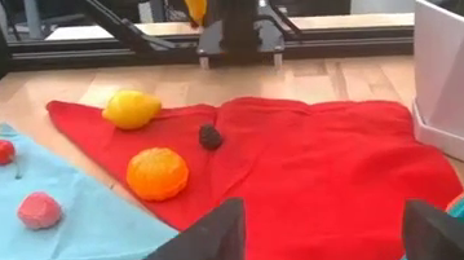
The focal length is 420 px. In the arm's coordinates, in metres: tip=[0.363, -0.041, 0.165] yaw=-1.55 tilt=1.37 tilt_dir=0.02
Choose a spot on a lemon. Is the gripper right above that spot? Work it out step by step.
Lemon: at (132, 109)
Where the gripper would land: below the image
Error right in the image ≈ -0.174 m
Error up in the image ≈ 0.334 m
Image right, in the arm's axes = (cos(yaw), sin(yaw)) = (cos(-1.55), sin(-1.55)) = (0.021, -1.000)
Image up, in the arm's axes = (-sin(yaw), cos(yaw)) = (1.000, 0.021)
Move = error right × image right + error up × image up = -0.174 × (0.021, -1.000) + 0.334 × (1.000, 0.021) = (0.330, 0.181) m
Goal = tip + move = (0.363, -0.041) + (0.330, 0.181) = (0.693, 0.140) m
Distance to move = √(0.330² + 0.181²) = 0.376 m
Lined up (within 0.02 m)? 0.376 ≥ 0.02, so no
